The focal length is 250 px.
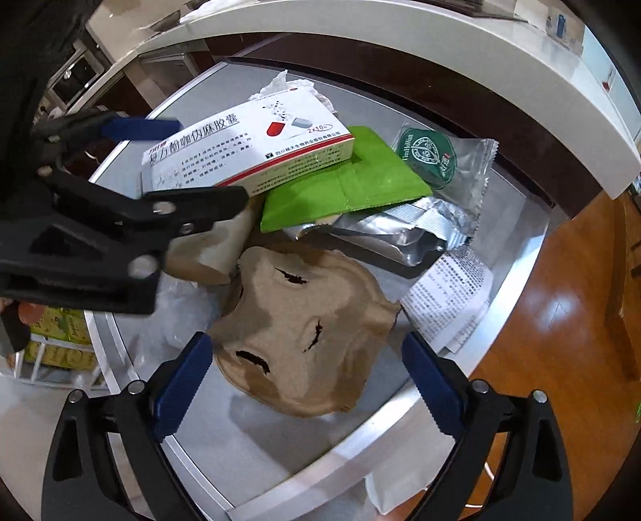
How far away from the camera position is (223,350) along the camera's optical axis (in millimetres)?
128

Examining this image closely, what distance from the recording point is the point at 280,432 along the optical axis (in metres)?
0.13

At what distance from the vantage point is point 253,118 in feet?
0.43

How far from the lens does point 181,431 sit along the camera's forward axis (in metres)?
0.14

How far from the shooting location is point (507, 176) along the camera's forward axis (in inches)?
6.03

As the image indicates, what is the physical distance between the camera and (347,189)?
0.437 ft

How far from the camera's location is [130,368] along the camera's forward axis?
0.17 meters

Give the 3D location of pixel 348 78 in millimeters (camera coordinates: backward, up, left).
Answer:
(-212, 214, -45)

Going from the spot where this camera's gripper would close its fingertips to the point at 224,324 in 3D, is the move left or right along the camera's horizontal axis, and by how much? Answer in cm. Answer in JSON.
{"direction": "left", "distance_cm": 4.8}

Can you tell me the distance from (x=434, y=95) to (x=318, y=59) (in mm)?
139

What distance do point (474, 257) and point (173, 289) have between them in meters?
0.22

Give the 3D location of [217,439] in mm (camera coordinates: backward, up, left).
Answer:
(-138, -122, 65)

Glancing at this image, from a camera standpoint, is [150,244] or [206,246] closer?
[150,244]

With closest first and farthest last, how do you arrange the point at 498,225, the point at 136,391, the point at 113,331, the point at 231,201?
the point at 136,391 → the point at 231,201 → the point at 498,225 → the point at 113,331

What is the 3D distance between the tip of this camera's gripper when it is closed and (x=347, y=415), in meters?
0.06

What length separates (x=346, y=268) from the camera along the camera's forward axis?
13.7 centimetres

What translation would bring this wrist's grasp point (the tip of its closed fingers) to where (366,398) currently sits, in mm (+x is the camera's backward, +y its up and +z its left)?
(-3, -41, -34)

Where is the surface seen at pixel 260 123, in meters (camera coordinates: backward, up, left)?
(-0.129, 0.089, 0.029)

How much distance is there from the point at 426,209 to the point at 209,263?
12.5 centimetres

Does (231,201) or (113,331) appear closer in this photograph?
(231,201)

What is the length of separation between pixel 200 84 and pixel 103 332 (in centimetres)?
41.4

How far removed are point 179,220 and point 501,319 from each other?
181 mm

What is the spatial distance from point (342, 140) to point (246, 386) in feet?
0.50

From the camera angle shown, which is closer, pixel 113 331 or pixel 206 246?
pixel 206 246

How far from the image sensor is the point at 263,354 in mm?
122

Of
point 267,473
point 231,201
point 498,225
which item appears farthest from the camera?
point 498,225

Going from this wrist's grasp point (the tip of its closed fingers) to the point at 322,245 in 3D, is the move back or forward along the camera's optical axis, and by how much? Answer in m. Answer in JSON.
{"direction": "forward", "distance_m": 0.038}
